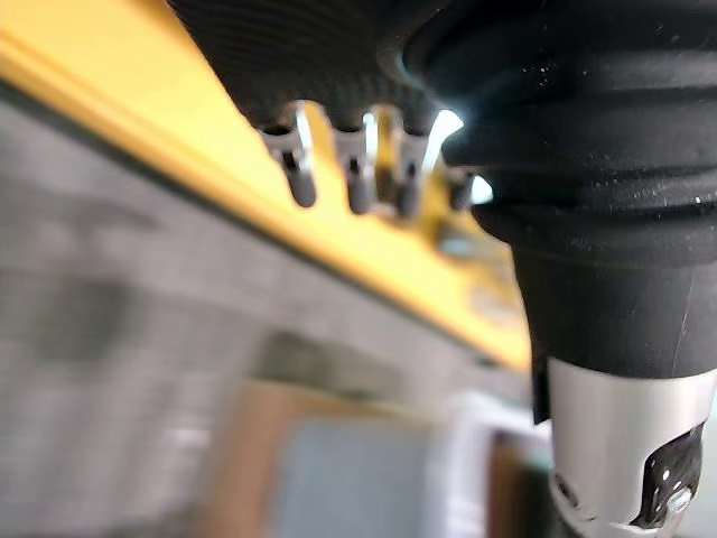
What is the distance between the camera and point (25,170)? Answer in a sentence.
I'd estimate 44.7 centimetres.
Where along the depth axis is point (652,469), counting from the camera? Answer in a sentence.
Point (652,469) sits about 7.6 centimetres away.
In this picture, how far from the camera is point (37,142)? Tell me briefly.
About 45.7 centimetres.
